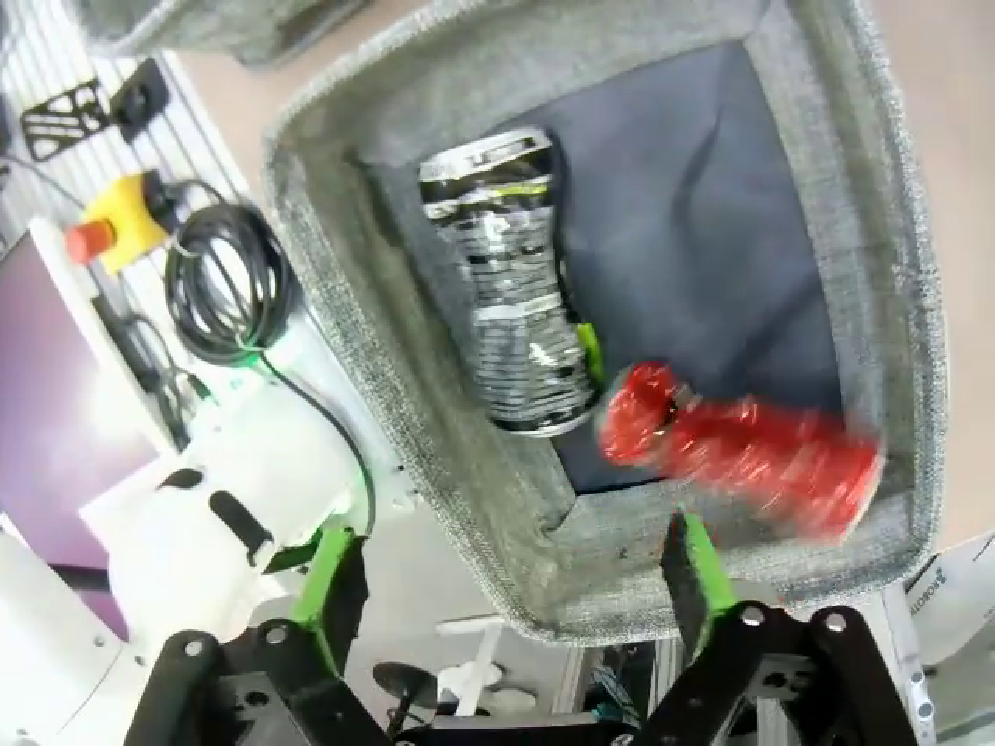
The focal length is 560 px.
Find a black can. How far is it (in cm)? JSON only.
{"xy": [515, 294], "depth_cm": 23.3}
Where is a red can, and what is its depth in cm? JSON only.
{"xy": [731, 448], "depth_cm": 23.0}
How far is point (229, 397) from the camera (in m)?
0.51
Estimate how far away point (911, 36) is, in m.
0.17
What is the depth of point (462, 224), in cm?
22.5
